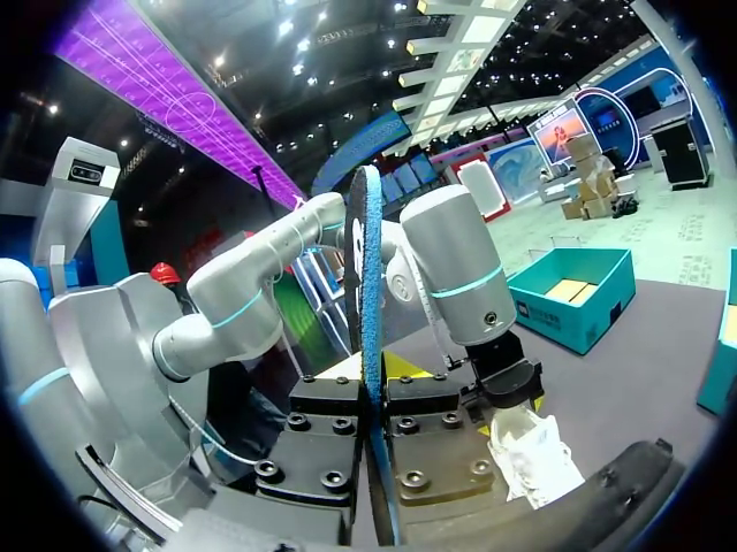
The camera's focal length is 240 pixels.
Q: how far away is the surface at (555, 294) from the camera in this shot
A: The depth is 0.694 metres.
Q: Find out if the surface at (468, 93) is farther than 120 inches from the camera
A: yes
